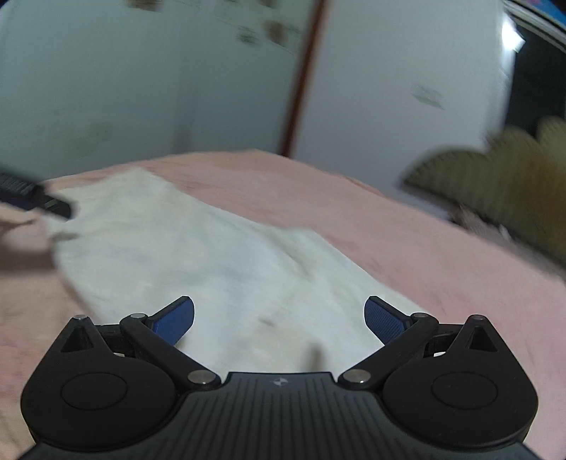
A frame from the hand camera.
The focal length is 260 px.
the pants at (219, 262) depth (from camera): 25.4 centimeters
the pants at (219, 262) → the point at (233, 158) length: 46.2 centimeters
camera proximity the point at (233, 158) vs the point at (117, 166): the point at (117, 166)
